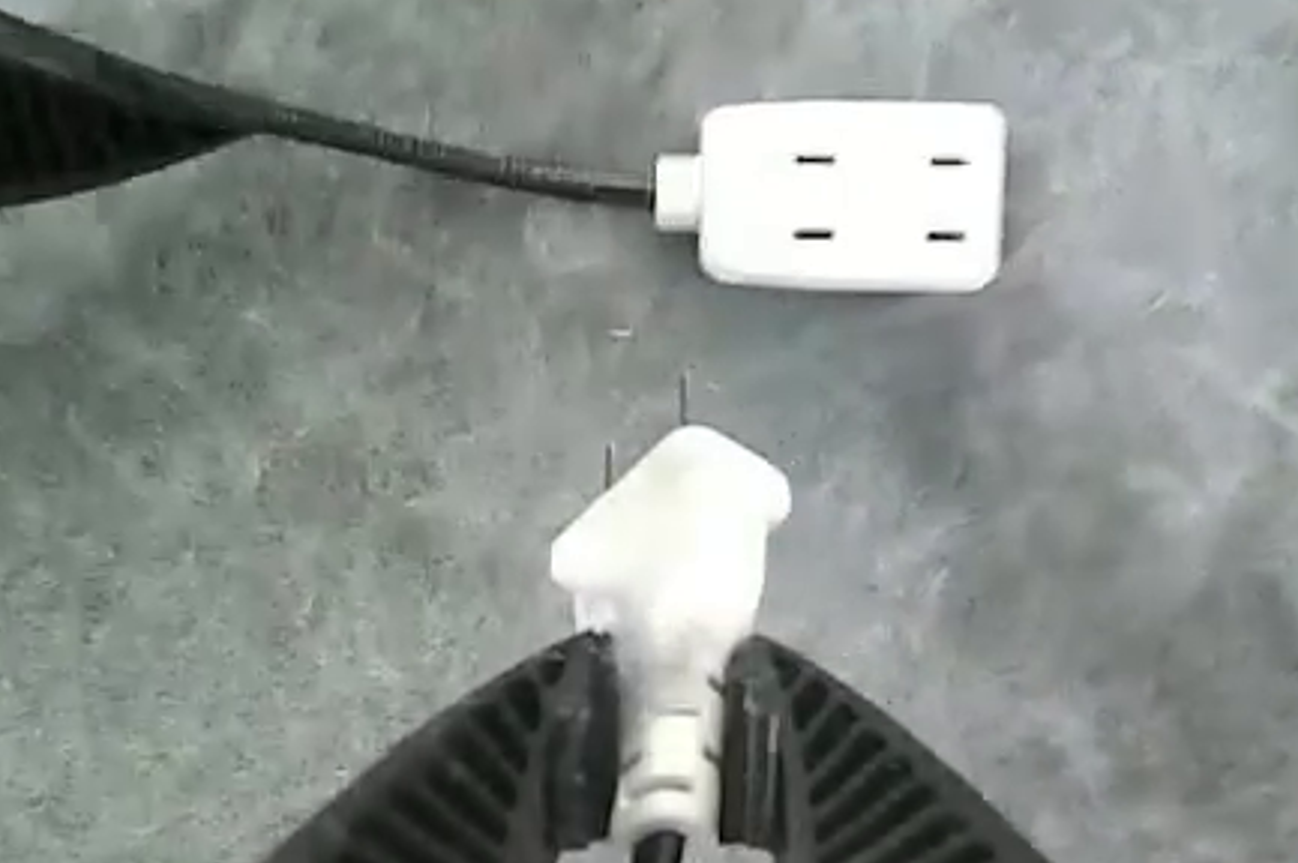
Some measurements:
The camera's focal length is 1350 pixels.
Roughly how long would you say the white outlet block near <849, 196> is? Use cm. That's around 5.9 cm.
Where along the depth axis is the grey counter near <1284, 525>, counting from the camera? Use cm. 25.8 cm or so.
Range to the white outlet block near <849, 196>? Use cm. Roughly 22.2 cm.
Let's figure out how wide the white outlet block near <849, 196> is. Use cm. That'd be about 3.1 cm.
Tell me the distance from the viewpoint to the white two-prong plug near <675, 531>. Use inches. 5.1 in, roughly.
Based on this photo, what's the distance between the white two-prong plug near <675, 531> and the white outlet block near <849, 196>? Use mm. I'd say 107 mm.
